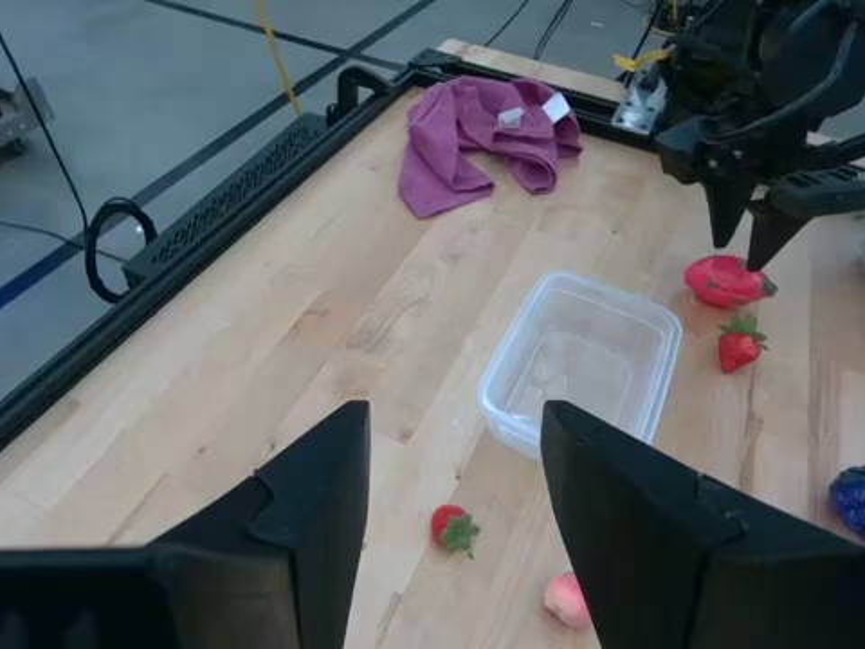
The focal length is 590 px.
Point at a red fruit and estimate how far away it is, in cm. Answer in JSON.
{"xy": [725, 285], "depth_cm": 53.1}
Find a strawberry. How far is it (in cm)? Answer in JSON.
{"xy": [741, 341], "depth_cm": 48.7}
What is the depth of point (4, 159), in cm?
209.1
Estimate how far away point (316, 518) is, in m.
0.065
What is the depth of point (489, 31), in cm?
300.1
